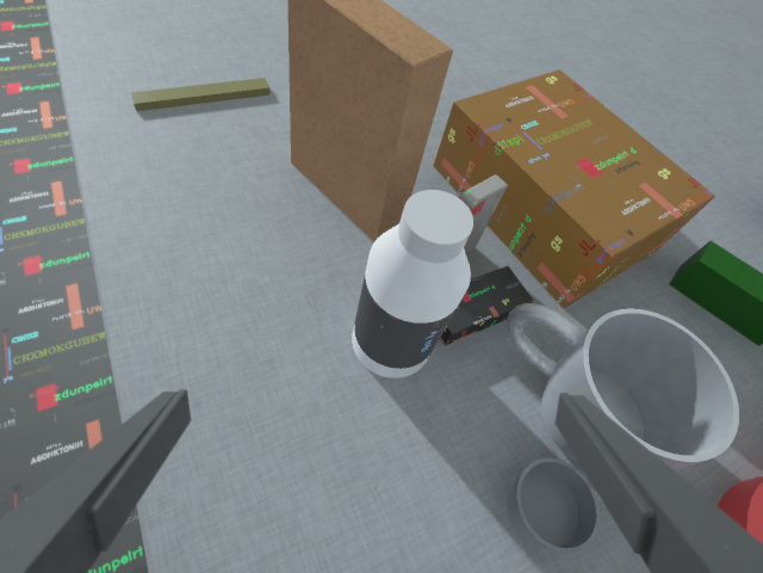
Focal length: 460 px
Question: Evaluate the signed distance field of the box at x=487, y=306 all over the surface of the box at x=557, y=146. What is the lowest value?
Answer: roughly 2.4 cm

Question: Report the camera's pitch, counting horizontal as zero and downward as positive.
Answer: roughly 56 degrees

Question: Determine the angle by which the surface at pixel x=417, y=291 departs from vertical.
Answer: roughly 28 degrees

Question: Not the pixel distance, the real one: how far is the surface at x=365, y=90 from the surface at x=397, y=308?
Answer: roughly 12.6 cm

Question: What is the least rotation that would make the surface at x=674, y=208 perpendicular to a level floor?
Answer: roughly 90 degrees

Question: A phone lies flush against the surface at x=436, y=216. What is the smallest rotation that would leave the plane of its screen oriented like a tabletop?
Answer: roughly 0 degrees

